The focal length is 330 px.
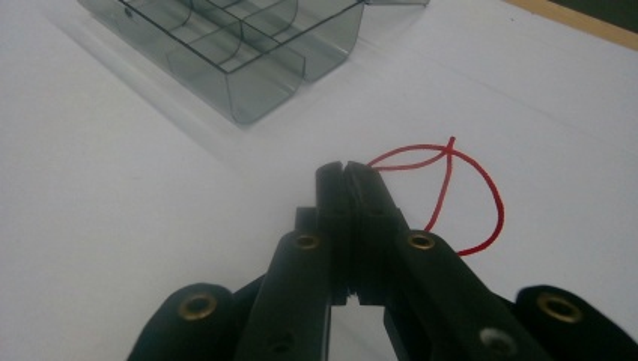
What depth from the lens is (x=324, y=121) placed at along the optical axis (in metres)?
0.21

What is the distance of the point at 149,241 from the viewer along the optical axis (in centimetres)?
15.8

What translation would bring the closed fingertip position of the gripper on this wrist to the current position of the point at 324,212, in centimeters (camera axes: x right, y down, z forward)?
(-0.7, 0.2, -2.8)

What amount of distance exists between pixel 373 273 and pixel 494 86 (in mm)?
232

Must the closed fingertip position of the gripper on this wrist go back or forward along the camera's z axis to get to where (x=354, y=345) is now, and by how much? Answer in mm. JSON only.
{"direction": "forward", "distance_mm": 27}

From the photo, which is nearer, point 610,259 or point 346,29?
point 610,259

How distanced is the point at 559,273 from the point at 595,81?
0.20m

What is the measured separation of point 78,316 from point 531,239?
0.729 ft

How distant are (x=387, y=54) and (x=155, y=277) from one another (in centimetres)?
22.7

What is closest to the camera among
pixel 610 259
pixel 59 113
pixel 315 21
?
pixel 610 259

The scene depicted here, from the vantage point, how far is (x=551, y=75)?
0.27 meters

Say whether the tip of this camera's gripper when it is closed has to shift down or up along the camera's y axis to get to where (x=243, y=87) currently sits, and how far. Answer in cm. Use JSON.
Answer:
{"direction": "up", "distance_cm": 5.7}

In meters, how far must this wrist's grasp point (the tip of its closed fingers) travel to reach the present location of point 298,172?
0.08

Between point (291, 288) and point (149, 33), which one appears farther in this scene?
point (149, 33)

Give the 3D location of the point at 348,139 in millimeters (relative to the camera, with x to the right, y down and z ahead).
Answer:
(19, -26, 207)

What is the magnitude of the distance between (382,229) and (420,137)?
0.489 feet

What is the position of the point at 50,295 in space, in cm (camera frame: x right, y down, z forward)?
(-11.5, 5.0, 14.0)

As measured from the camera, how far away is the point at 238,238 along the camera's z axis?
16.3 centimetres

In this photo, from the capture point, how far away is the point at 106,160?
18.2 centimetres

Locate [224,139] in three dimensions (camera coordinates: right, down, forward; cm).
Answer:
(-5.7, -2.5, 19.8)

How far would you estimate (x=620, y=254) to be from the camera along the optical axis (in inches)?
6.99

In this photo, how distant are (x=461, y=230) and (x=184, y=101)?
18.7cm

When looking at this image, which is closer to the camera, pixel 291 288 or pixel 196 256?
pixel 291 288

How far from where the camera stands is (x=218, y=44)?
243 millimetres

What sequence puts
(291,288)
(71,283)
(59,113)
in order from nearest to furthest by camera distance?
(291,288), (71,283), (59,113)

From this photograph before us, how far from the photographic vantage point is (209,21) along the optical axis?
25.6 centimetres

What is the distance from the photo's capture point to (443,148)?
0.691ft
